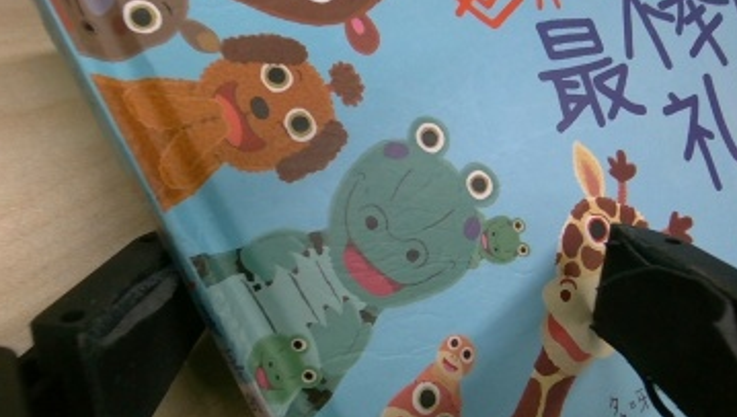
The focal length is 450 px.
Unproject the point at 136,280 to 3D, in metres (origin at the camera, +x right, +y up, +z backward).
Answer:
(-0.037, -0.011, -0.069)

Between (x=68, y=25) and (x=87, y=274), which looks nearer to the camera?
(x=68, y=25)

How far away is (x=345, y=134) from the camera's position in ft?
0.28

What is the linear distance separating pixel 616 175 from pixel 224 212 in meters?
0.10

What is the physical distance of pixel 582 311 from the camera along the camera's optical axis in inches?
3.93

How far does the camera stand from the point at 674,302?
0.247ft

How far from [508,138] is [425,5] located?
0.03 metres

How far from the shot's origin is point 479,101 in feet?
0.32

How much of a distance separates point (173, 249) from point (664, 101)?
13.7 cm

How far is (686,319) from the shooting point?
7.3 cm

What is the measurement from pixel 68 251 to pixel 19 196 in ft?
0.06

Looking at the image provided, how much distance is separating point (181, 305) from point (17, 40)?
0.312 ft

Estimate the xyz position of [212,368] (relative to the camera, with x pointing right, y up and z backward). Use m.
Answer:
(-0.032, -0.033, -0.091)

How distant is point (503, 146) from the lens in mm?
99

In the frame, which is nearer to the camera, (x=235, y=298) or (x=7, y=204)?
(x=235, y=298)

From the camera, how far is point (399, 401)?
0.262 ft

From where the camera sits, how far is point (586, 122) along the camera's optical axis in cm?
11.1

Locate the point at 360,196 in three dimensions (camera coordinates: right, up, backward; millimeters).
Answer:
(-2, 2, -83)

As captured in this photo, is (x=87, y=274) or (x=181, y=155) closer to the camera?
(x=181, y=155)

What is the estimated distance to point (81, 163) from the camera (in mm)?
109

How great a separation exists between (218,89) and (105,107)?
0.059ft
